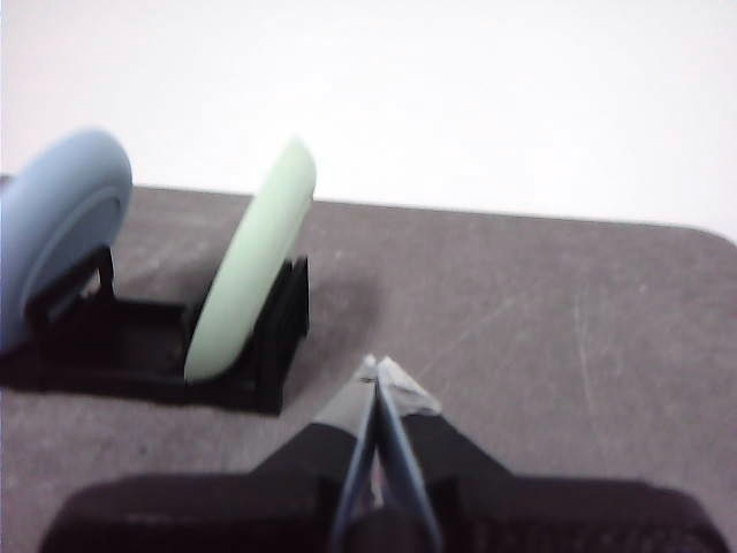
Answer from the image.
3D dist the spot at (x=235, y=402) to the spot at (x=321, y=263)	25.7 cm
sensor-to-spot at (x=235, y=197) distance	80.1 cm
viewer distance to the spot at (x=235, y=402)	38.9 cm
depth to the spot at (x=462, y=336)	49.6 cm
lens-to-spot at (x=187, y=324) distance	37.4 cm
